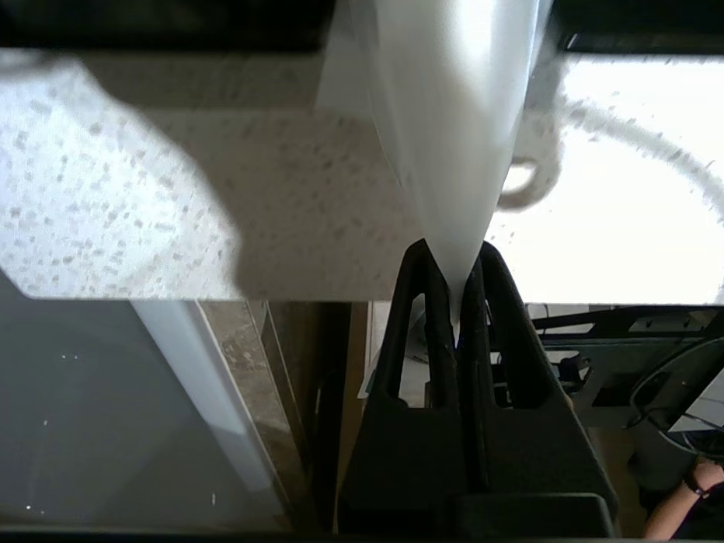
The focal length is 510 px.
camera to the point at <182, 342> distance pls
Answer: 54.4cm
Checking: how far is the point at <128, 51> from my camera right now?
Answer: 15.0cm
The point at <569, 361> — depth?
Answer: 37.6cm
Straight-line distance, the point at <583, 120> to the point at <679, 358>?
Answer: 29.1cm
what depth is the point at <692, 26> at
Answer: 13.1cm
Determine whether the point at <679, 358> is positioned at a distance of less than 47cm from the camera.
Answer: yep
